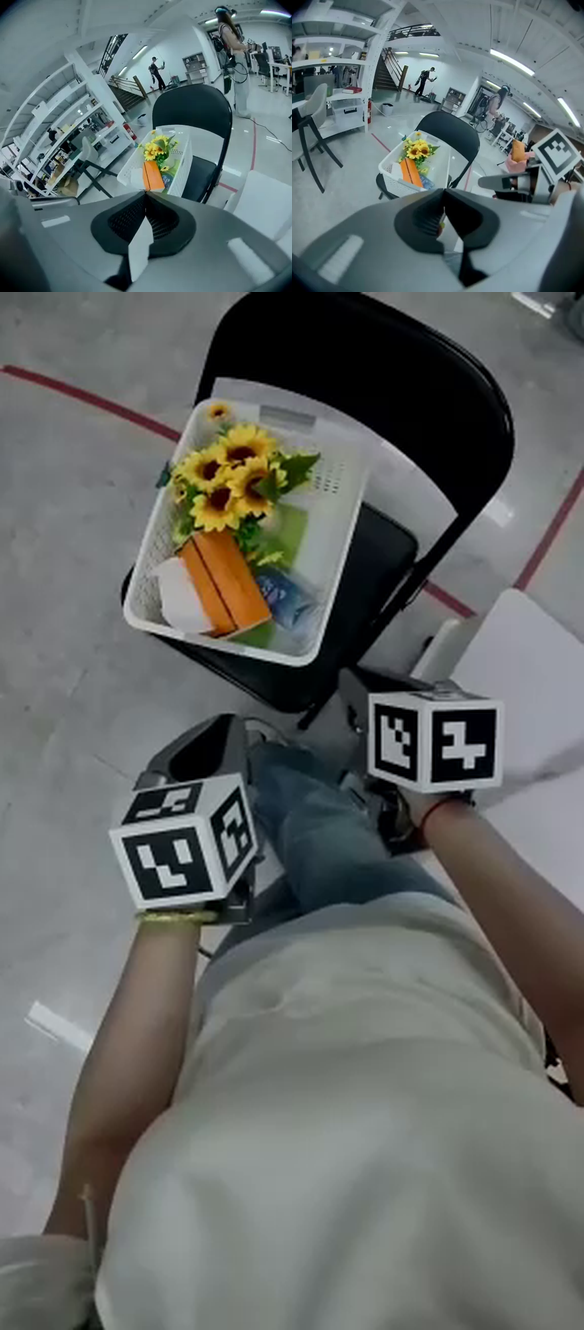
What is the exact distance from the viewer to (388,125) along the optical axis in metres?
1.569

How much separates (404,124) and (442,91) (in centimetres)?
313.5

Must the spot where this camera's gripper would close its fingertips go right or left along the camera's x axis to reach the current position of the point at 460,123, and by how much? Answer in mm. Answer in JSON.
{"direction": "right", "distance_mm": 126}

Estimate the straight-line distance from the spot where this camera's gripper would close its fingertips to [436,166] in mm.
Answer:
506

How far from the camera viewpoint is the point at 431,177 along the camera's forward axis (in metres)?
0.534

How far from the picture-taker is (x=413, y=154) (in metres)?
0.438

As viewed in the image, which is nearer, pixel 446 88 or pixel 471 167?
pixel 471 167

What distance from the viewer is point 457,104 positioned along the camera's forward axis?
146.64 inches

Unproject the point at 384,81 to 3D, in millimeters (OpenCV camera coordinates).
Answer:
(-2419, -2854, 2941)

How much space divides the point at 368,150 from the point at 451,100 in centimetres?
389.2

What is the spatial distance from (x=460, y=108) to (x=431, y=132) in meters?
3.754

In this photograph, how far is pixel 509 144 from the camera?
2805mm

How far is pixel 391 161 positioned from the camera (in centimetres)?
33.9

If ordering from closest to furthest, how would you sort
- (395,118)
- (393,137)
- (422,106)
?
(393,137)
(395,118)
(422,106)

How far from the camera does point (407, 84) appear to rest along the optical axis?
4340 millimetres

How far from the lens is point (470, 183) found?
45.84 inches

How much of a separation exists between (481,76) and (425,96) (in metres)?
3.276

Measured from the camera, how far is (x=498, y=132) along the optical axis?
281.2cm

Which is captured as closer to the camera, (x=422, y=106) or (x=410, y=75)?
(x=422, y=106)

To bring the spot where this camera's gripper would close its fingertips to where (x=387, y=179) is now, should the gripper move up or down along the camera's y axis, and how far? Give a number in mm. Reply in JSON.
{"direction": "down", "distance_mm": 74}

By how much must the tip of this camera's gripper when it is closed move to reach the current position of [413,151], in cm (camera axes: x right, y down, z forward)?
(-14.3, -2.4, 34.1)

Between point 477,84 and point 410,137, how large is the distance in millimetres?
5182

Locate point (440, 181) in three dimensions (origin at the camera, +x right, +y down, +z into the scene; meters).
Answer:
(0.009, 0.167, 0.391)

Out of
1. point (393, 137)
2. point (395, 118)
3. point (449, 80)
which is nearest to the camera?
point (393, 137)

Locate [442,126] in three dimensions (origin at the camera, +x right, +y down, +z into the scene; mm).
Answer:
(31, -129, 553)

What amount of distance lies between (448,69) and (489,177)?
4.922m

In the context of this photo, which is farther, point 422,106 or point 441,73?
point 441,73
